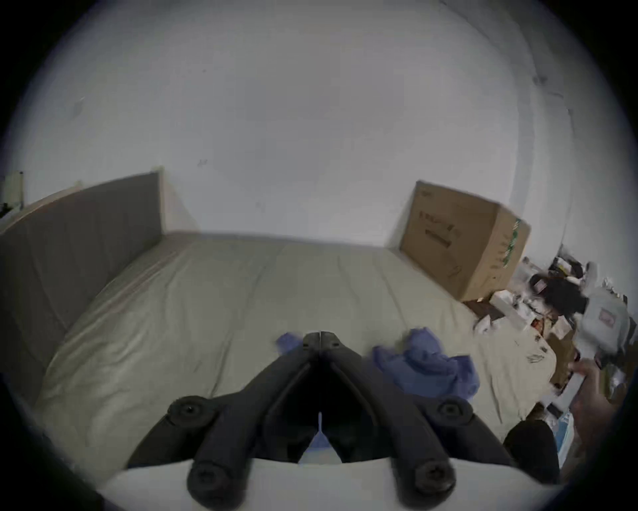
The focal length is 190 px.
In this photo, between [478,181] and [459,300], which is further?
[478,181]

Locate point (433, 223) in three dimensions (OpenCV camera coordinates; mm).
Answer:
(650, -190, 942)

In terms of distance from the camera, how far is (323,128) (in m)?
0.83

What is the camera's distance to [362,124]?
0.84 meters

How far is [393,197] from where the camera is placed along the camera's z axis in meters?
1.07

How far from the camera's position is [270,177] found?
90.1 centimetres

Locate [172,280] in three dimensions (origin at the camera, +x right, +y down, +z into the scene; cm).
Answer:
(-50.5, 8.5, 52.3)

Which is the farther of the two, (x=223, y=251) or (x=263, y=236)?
(x=263, y=236)

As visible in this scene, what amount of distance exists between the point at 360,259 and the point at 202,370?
2.705 feet

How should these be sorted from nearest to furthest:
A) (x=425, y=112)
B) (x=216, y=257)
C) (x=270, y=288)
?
(x=270, y=288) → (x=216, y=257) → (x=425, y=112)

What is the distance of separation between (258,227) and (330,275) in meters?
0.51

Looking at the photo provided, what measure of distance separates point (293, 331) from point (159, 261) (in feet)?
2.08

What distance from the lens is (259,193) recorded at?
3.043 ft

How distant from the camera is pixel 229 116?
71.2 cm

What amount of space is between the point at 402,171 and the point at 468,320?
880 mm

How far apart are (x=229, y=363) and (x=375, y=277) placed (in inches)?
25.86

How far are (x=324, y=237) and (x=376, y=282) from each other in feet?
1.50

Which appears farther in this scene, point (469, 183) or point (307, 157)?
point (469, 183)

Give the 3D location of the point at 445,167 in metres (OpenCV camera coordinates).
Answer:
(0.857, -0.604, 1.012)

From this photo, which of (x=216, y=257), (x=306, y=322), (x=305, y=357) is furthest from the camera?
(x=216, y=257)

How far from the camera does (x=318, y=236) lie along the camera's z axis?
3.597 feet

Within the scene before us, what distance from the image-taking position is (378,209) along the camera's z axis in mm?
1085

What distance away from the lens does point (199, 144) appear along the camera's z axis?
0.74 meters
